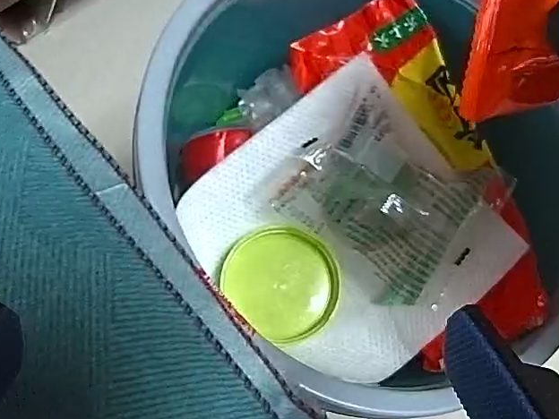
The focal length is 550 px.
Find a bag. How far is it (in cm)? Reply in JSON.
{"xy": [531, 38], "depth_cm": 14.2}
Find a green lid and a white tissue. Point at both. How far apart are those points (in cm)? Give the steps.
Green lid: pixel (279, 285), depth: about 23.6 cm
White tissue: pixel (245, 199), depth: about 24.8 cm
Offset across the image: about 4.0 cm
Depth offset = 24.8 - 23.6 = 1.2 cm
Distance = sqrt(offset across the image^2 + depth offset^2) = sqrt(4.0^2 + 1.2^2) = 4.2 cm
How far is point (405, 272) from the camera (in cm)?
23.8
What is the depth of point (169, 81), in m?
0.223
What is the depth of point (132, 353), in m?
0.126
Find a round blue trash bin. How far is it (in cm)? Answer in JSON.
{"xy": [154, 82], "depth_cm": 21.8}
